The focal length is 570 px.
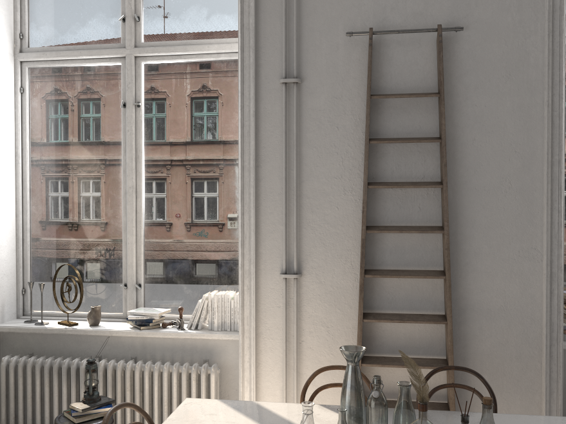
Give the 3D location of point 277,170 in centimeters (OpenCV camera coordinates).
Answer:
(-4, -25, 345)

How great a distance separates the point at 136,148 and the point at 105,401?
5.68 feet

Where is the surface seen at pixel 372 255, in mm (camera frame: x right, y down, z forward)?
(528, 255, 3369)

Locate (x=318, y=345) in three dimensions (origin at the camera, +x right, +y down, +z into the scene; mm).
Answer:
(212, 800, 3417)

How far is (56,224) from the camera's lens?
13.8 feet

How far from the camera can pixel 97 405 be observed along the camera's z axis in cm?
335

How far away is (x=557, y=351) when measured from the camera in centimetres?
322

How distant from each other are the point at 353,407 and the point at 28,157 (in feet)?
10.2

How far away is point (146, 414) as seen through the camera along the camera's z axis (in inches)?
100

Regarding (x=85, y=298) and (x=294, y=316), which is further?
(x=85, y=298)

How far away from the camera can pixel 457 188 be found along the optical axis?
3299 mm

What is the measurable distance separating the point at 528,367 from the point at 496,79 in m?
1.65

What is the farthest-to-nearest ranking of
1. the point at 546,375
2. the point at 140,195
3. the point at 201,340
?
1. the point at 140,195
2. the point at 201,340
3. the point at 546,375

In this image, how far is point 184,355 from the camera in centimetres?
382

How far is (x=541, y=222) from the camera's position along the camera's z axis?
324 cm

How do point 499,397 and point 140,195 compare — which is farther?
point 140,195

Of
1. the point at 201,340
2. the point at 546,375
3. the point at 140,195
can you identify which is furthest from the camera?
the point at 140,195

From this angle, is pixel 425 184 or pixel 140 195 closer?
pixel 425 184

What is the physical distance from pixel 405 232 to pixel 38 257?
8.87 feet

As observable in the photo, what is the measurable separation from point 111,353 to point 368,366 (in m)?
1.78

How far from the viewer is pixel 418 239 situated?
10.9 feet

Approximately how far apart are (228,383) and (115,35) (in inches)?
101

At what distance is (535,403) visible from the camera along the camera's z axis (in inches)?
128
